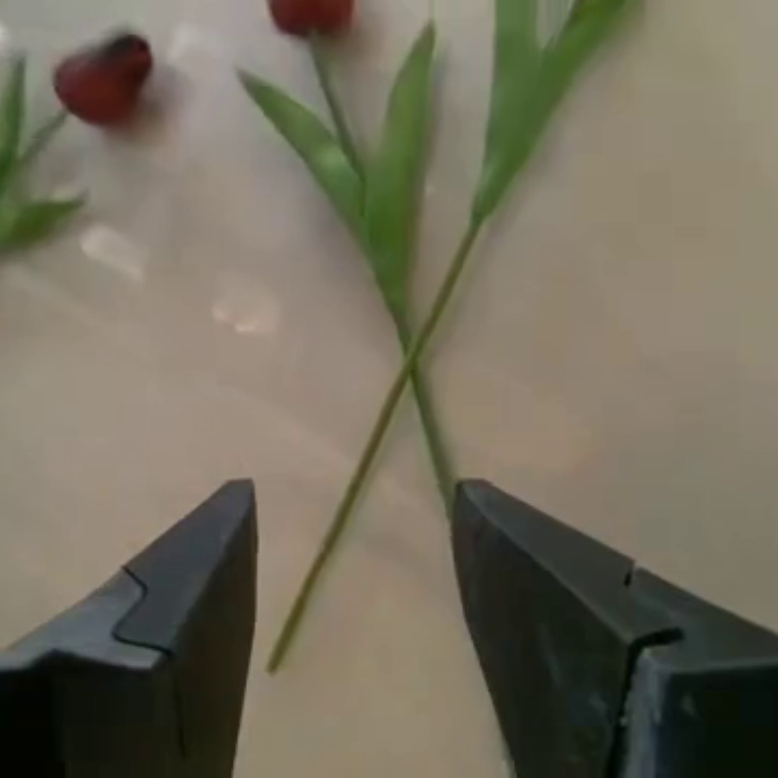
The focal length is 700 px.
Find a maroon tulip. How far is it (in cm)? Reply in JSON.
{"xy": [100, 76], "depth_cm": 30.2}
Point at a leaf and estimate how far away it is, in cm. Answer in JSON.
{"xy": [403, 154], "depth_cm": 25.5}
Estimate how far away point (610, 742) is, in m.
0.063
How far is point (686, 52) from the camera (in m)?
0.227
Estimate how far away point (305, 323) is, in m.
0.275
